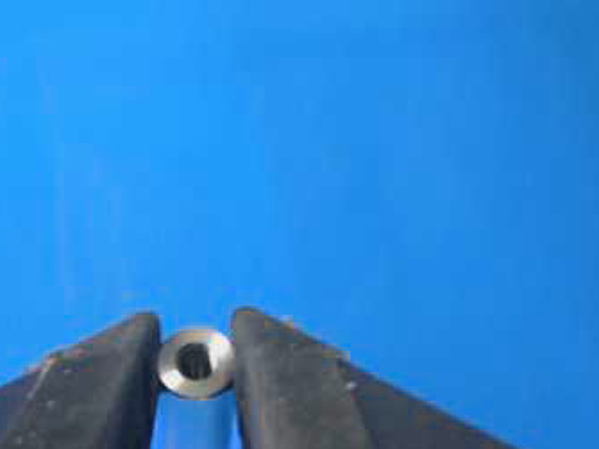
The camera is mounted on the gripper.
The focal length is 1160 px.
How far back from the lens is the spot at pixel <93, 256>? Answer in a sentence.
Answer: I'd say 30.0 centimeters.
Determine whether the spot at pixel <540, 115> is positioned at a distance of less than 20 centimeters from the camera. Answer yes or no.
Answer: no
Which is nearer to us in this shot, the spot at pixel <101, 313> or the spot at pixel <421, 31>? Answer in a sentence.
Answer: The spot at pixel <101, 313> is nearer.
